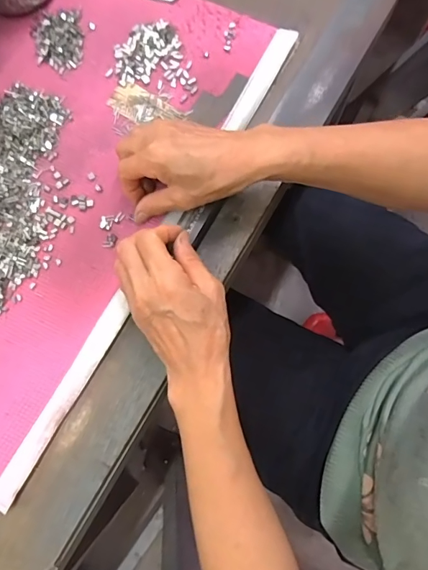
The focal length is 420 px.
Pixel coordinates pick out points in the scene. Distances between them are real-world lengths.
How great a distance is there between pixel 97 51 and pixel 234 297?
1.196ft

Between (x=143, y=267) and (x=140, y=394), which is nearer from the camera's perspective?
(x=143, y=267)

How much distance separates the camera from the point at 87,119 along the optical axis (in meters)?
0.426

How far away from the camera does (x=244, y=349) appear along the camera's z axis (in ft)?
1.851

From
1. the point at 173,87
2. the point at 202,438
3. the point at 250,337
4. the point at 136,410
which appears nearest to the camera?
the point at 202,438

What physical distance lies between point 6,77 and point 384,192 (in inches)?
15.56

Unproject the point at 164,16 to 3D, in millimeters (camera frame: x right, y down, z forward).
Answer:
(-54, -286, 450)

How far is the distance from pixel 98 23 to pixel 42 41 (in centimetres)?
6.4

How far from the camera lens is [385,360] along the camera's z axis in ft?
1.513

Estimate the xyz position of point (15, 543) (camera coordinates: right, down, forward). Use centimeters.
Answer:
(-16.8, 22.0, 34.5)

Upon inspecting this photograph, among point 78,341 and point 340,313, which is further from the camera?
point 340,313

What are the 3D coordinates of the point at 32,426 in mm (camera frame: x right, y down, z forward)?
(-158, 123, 356)

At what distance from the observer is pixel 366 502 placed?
408 mm

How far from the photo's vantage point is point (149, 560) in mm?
993

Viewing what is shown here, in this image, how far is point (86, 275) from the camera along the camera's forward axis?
1.271ft

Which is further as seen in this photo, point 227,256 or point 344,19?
point 344,19

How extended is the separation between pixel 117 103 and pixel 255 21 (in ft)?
0.548

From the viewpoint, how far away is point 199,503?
315mm

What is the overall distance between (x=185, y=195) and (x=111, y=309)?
12.2 cm

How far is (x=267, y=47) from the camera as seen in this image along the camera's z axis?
43.6 cm

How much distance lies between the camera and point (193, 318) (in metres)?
0.311

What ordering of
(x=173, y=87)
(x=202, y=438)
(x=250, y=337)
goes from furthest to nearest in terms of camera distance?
1. (x=250, y=337)
2. (x=173, y=87)
3. (x=202, y=438)

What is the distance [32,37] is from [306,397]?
20.23 inches
